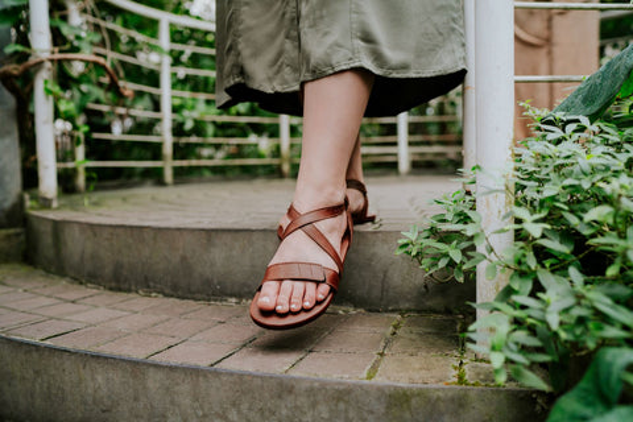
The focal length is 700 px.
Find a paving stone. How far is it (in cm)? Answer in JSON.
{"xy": [263, 360], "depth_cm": 73.8}
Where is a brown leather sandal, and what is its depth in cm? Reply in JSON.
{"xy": [305, 268], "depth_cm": 77.0}
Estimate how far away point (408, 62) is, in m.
0.822
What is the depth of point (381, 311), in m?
0.894
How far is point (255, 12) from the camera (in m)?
0.891
